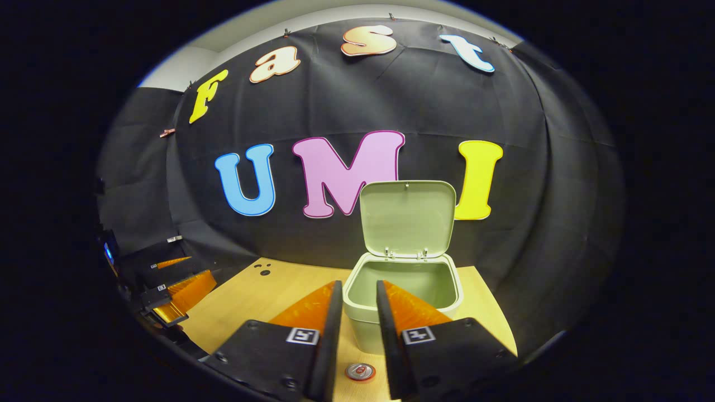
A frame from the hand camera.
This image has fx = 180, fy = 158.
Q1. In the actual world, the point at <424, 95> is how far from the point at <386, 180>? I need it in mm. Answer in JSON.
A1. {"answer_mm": 319}

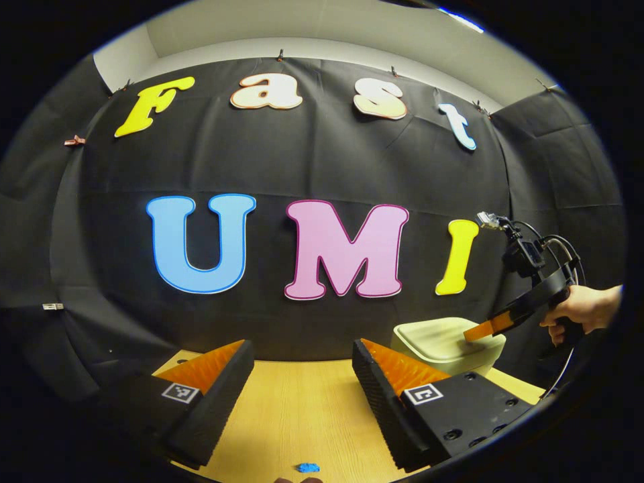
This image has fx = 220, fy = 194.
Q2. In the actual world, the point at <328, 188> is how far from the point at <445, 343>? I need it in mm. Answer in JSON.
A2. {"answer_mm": 503}

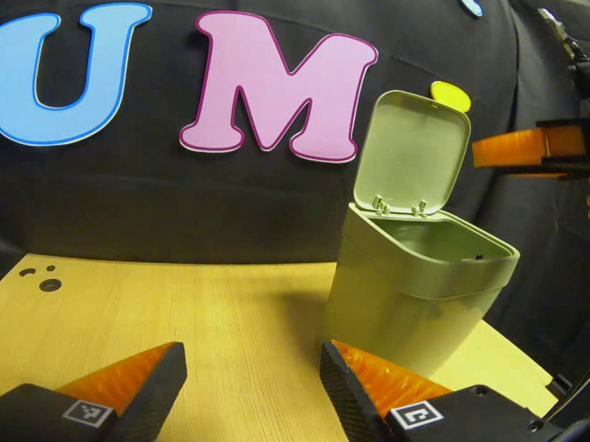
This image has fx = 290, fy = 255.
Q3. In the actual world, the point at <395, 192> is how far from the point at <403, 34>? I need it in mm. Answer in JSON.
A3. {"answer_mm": 417}

